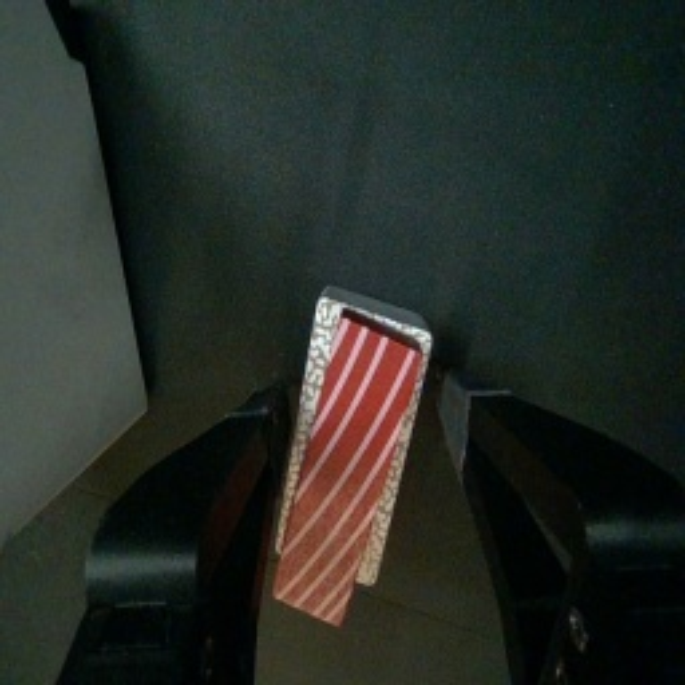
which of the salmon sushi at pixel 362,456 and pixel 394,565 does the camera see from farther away pixel 394,565
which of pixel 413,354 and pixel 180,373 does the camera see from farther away pixel 180,373
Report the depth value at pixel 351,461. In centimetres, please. 13.3 cm
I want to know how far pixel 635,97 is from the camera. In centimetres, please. 13.6 cm
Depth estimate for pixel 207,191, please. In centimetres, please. 15.3 cm
